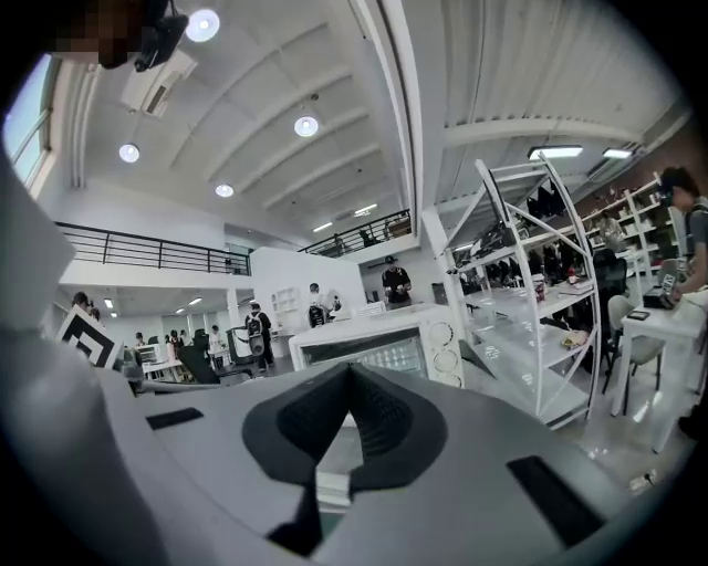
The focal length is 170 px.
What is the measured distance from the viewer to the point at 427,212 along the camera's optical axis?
2.675m

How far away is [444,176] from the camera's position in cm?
212.5

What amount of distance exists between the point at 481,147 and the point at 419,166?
3.279 ft

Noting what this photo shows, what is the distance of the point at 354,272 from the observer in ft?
13.022

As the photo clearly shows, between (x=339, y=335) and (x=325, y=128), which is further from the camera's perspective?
(x=325, y=128)

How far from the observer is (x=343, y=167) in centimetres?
490.5

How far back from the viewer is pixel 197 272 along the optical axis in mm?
3569

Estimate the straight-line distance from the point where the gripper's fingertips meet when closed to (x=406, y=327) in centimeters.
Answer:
28.3

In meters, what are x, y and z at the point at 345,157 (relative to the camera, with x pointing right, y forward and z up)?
(-0.217, 4.518, 3.844)

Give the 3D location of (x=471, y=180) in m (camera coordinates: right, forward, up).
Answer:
(2.053, 2.264, 1.724)

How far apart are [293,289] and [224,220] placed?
349.4cm

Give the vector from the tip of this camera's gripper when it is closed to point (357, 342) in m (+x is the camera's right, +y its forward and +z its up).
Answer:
(0.020, 0.299, -0.103)

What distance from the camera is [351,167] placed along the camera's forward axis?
4.974 metres

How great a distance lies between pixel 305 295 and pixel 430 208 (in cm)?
340.3

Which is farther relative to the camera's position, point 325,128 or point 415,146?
point 325,128

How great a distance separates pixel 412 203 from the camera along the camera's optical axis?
2953mm

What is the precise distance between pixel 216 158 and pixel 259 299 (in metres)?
4.340

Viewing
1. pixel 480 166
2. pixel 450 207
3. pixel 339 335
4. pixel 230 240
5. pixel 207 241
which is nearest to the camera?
pixel 339 335

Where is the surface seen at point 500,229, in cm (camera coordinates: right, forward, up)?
(86.0, 76.2, 29.8)

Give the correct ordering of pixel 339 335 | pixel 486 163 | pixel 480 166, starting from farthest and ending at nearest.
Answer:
pixel 486 163, pixel 480 166, pixel 339 335

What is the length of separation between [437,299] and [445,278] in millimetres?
2784

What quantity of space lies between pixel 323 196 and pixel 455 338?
6701 millimetres

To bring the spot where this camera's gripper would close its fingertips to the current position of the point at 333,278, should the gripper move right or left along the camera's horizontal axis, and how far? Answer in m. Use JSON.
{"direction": "left", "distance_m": 0.460}

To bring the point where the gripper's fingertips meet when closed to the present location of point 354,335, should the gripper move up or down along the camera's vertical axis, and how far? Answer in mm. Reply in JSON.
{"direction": "down", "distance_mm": 76}

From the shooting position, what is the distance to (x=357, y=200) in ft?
19.817

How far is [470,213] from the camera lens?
119.8 cm

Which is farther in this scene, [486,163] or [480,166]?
[486,163]
